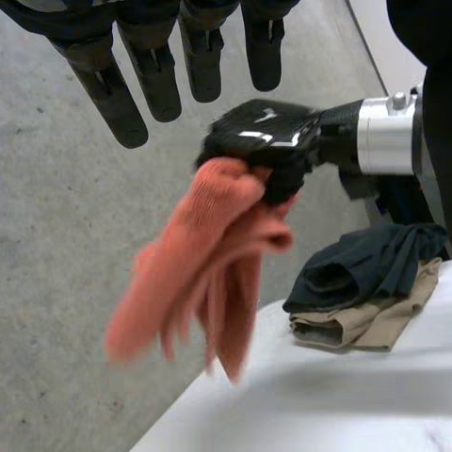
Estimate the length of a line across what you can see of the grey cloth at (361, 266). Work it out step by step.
True size ≈ 26.5 cm
Edges: (296, 280), (440, 250)
Apparent size = √((440 − 296)² + (280 − 250)²) = 147 px
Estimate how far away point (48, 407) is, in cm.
54.9
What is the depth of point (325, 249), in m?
0.791
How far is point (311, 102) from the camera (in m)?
1.586
